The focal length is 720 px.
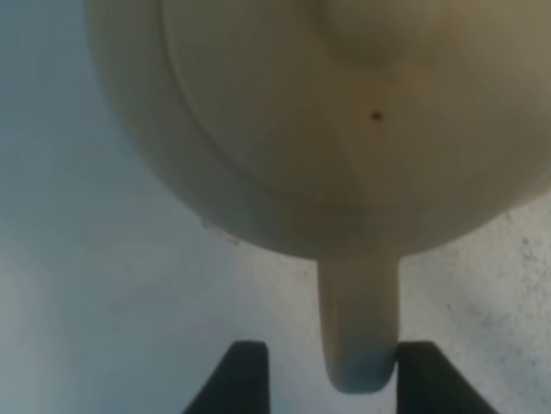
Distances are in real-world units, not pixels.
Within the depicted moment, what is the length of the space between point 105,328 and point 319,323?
0.190 feet

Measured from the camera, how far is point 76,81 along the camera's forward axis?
0.591 feet

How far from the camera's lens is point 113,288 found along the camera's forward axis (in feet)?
0.65

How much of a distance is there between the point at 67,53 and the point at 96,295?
64mm

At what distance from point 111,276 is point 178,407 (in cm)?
4.2

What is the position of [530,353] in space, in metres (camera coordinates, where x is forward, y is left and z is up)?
(0.187, -0.065, -0.038)

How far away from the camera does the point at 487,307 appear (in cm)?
18.5

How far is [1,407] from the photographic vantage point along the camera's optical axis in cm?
21.3

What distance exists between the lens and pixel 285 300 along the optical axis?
0.19m

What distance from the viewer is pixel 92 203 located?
0.19 metres

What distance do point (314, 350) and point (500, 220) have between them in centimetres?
5.9

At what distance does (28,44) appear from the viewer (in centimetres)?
17.9

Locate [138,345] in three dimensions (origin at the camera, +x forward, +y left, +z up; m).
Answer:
(0.201, 0.037, -0.037)

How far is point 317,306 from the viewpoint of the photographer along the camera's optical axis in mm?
190

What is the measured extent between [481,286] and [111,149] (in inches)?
3.92

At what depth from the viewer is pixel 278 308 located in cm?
19.2

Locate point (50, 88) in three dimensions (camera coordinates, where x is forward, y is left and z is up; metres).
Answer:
(0.182, 0.056, 0.029)

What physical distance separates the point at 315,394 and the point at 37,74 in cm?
11.0
